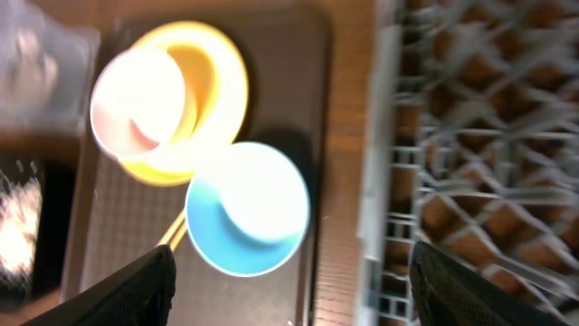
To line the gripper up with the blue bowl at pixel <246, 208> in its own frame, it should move 4.3 cm left and 10.1 cm down.
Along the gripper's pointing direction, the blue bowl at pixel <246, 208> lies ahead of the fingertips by 18.8 cm.
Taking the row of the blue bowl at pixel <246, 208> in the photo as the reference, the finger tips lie below it.
